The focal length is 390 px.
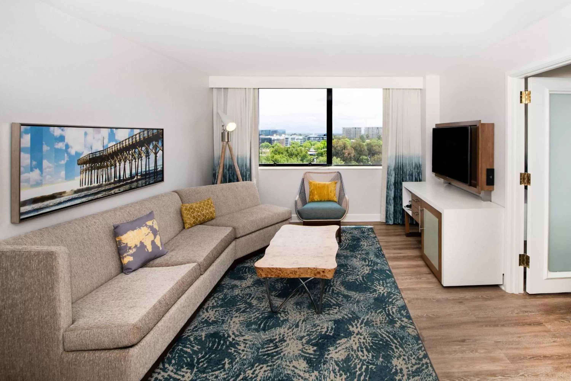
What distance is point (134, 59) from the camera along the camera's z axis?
378 cm

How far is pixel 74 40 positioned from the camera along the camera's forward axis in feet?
9.53

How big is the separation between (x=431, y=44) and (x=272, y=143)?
3.28m

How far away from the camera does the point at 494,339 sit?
8.75ft

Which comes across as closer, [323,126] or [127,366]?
[127,366]

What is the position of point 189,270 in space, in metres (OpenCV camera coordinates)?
(-0.72, 0.61, 2.92)

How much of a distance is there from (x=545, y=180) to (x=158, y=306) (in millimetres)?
3241

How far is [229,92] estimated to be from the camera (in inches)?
240

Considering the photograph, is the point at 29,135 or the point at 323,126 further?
the point at 323,126

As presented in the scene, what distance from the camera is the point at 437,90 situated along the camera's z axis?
18.7 feet

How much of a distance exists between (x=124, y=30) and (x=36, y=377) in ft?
8.90

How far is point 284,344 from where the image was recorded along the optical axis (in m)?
2.62

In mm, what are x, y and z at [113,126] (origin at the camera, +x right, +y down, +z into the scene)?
(-1526, -564, 3426)

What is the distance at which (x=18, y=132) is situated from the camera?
7.70 feet

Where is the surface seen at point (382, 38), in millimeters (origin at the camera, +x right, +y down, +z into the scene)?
(907, -1418, 3611)

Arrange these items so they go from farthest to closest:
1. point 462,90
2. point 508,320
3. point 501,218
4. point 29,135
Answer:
point 462,90
point 501,218
point 508,320
point 29,135

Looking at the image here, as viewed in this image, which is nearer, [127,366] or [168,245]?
[127,366]

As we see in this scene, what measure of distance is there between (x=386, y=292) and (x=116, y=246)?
2.32 meters

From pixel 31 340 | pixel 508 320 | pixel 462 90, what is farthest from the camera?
pixel 462 90

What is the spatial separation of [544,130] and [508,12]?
3.55 ft

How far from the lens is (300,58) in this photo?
14.9ft

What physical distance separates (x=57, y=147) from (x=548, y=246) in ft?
13.2

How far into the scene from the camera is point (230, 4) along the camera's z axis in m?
2.71
